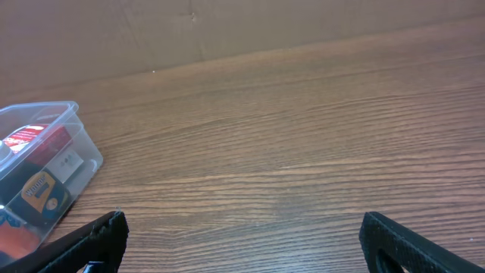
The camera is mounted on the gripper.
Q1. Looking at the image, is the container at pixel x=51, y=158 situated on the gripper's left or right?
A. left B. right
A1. A

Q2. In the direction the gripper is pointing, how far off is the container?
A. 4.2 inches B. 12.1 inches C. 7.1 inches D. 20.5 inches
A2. C

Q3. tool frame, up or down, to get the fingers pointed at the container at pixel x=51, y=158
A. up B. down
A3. B

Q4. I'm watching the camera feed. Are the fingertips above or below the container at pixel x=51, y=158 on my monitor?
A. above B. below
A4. B

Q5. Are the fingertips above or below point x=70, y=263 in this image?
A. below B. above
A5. B

